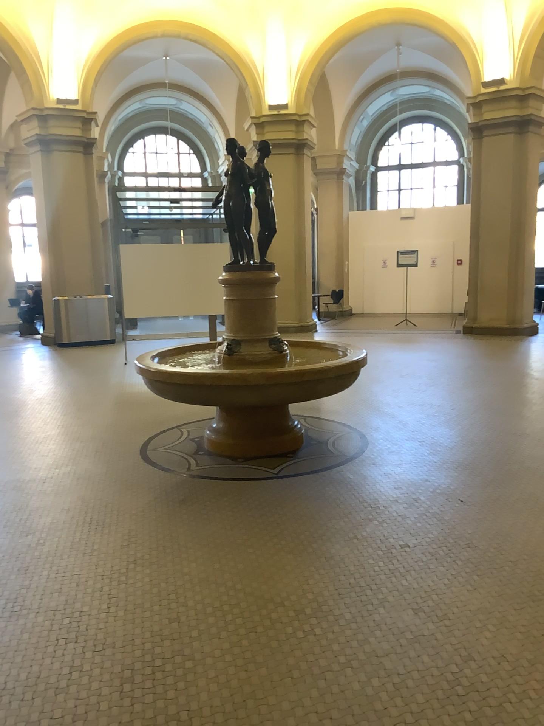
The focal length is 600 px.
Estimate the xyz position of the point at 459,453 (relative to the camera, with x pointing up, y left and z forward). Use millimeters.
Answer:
(-771, -1470, 4695)

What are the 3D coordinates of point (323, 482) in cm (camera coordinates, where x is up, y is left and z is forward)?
(-90, -37, 425)

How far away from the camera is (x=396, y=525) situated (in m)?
3.53

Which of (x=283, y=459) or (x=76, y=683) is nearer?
(x=76, y=683)

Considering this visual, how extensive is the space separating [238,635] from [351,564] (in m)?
0.80

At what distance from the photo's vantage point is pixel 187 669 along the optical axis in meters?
2.31

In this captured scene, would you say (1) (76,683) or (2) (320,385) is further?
(2) (320,385)

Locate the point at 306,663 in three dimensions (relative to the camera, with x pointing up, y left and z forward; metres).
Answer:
(-1.19, -0.14, 2.32)

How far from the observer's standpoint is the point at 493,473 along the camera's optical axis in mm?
4270

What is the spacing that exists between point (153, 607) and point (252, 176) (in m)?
3.38

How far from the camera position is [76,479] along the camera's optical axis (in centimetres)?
436

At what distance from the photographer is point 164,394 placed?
4547 mm

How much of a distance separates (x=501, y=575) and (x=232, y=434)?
2481 mm

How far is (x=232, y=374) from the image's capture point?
4.37 metres

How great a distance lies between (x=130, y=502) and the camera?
12.9ft

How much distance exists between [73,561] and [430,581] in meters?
1.83

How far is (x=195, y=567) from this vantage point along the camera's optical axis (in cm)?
309

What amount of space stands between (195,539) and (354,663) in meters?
1.33

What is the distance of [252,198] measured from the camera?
16.0 feet

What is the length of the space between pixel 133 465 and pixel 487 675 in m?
3.09
